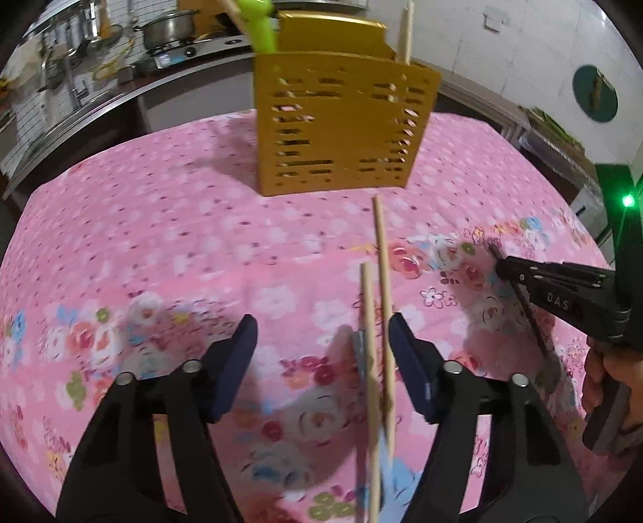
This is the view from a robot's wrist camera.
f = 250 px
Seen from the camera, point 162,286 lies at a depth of 6.2 inches.
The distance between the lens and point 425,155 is 11.7 inches.
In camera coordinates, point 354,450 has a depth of 4.3 inches.
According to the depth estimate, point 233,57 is 28.5 inches from the camera.
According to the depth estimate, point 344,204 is 8.8 inches from the camera.
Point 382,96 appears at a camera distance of 6.5 inches.
